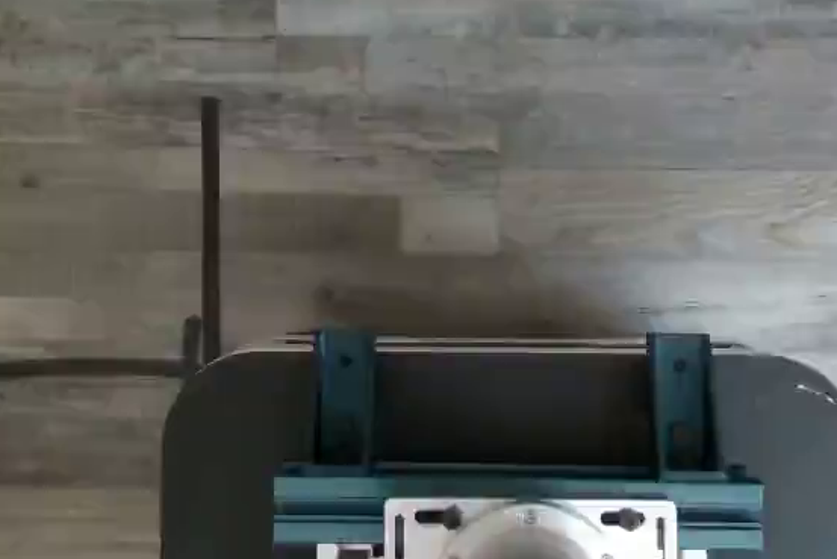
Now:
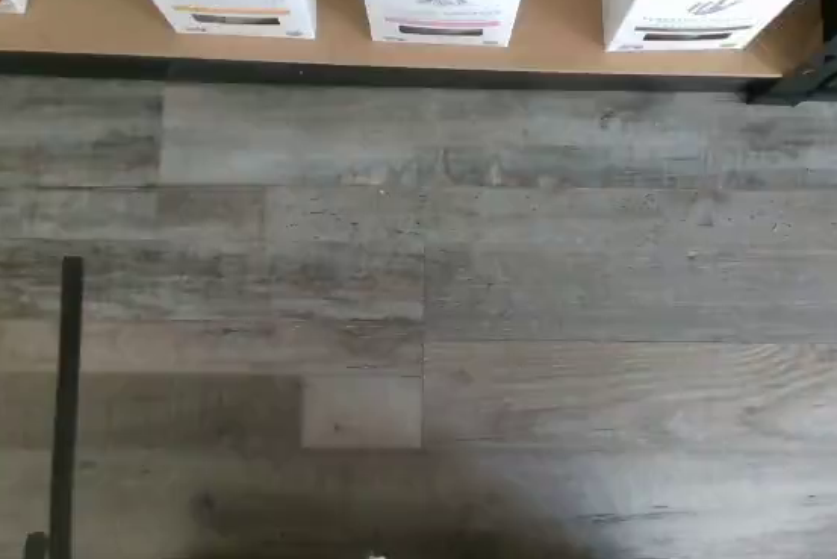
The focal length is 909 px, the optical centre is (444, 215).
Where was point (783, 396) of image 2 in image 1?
[802, 214]
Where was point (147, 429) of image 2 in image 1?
[276, 237]
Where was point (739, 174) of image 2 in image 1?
[776, 25]
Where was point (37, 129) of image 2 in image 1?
out of view
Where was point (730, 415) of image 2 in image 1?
[756, 230]
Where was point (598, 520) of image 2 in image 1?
[642, 311]
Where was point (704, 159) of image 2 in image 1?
[746, 11]
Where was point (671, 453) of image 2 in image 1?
[705, 260]
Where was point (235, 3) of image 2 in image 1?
out of view
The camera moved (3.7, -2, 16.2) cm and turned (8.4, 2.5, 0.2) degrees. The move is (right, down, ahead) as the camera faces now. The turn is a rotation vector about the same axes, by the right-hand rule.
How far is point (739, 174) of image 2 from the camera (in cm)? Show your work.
Match in image 1: (776, 25)
Lens distortion: small
Corrected for the turn = (776, 25) rotated by (-8.4, -2.5, -0.2) degrees = (725, 162)
Disparity in x = 725 - 739 = -14 px
Pixels from centre = 725 - 444 = 281 px
Depth = (focal length * move right - pixels from centre * move ahead) / disparity = (909 * 3.7 - 281 * 16.2) / (-14) = (3363.3 - 4552.2) / (-14) = -1188.9 / (-14) = 84.9 cm
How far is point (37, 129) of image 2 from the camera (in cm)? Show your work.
Match in image 1: out of view, so can't triangulate
Depth by eye: about 85.3 cm
